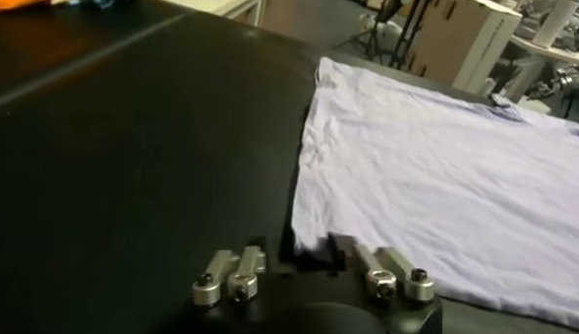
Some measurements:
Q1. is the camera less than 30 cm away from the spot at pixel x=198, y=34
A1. nope

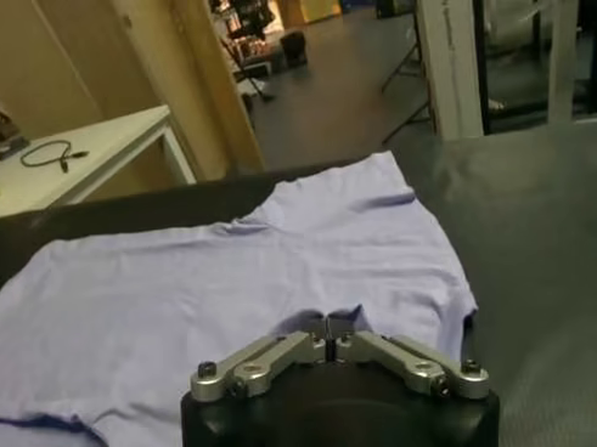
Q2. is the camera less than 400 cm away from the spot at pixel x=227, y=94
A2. yep

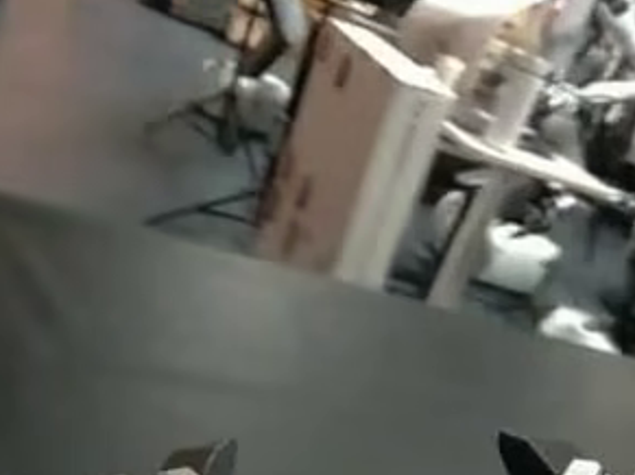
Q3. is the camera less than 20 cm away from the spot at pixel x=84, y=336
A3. nope

